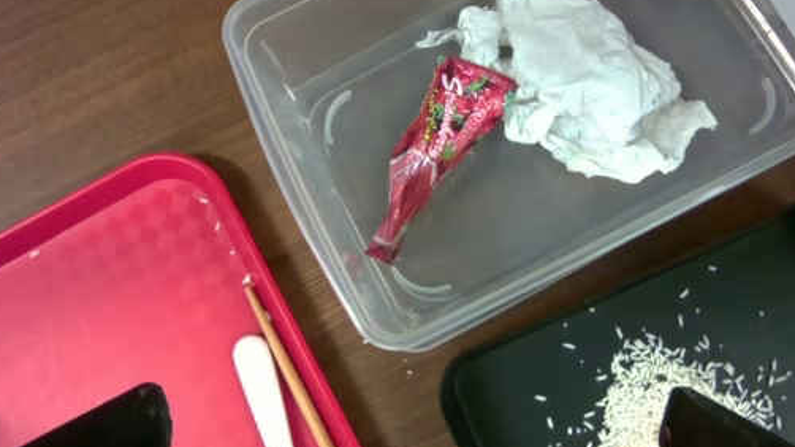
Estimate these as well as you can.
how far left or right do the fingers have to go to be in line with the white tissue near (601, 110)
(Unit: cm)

Right: 10 cm

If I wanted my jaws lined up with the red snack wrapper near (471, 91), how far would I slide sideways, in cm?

Right: 3 cm

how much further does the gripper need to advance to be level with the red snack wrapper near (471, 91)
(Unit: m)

About 0.25 m

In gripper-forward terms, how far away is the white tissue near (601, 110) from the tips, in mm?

About 203 mm

